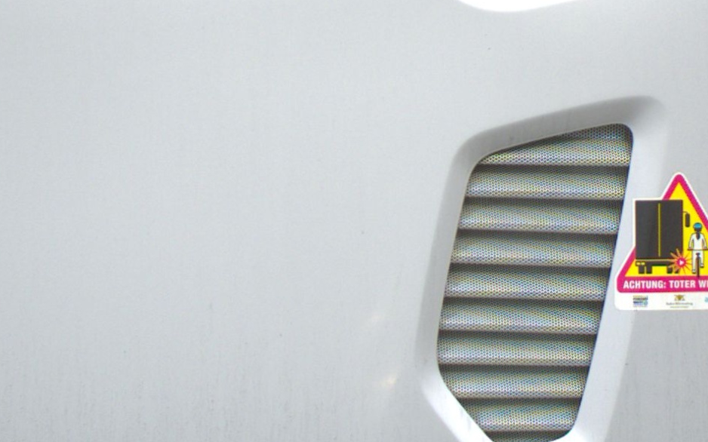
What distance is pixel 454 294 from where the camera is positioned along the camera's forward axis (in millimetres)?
3818

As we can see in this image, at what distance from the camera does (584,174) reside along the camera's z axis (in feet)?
12.8

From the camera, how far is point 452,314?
3.83 m

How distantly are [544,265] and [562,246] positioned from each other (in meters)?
0.04

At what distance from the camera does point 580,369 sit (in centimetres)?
388

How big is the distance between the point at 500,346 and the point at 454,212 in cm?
22

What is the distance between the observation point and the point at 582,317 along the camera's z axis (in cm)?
392

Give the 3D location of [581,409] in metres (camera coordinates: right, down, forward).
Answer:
(0.34, 0.28, 3.90)

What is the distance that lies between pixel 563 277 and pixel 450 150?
0.29 metres

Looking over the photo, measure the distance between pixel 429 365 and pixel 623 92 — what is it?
19.4 inches

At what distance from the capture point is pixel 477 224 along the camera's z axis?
151 inches

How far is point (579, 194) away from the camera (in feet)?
12.7

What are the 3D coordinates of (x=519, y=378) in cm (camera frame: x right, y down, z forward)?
(25, 23, 388)

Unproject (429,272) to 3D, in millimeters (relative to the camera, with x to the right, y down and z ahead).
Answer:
(110, 75, 3801)

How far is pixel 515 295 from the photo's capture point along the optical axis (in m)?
3.82

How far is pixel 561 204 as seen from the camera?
12.7 ft
